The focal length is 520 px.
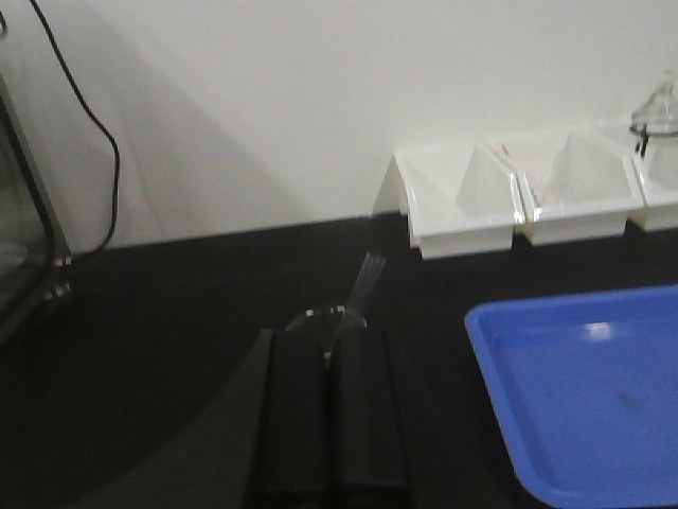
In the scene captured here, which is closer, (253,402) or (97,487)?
(253,402)

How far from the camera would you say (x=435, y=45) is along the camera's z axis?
33.58 inches

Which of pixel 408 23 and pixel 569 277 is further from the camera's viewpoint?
pixel 408 23

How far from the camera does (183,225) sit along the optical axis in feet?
3.241

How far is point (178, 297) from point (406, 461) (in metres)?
0.757

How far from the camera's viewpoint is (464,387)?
524 mm

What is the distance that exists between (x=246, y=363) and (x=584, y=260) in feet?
2.333

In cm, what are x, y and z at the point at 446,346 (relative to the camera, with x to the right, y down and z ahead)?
(13.4, 12.7, 58.7)

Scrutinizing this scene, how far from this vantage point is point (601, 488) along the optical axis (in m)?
0.401

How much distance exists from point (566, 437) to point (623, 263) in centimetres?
32.9

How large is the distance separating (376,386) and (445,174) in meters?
0.867

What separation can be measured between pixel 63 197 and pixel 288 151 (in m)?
0.423

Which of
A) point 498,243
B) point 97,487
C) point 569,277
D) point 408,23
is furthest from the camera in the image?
point 408,23

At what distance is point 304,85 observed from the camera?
0.882 m

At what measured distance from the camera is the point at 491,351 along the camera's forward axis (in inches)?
22.17

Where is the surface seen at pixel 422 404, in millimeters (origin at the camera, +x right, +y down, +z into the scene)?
(16, 29, 89)

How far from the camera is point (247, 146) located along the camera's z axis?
0.925 meters

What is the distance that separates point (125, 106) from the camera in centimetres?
89.8

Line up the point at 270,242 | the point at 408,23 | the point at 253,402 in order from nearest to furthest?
the point at 253,402
the point at 408,23
the point at 270,242

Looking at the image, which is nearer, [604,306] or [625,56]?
[604,306]

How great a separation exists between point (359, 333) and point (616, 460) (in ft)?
1.373

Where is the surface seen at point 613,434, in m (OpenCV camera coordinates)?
(0.243, 0.171, 0.447)

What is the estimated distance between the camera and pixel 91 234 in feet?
3.259
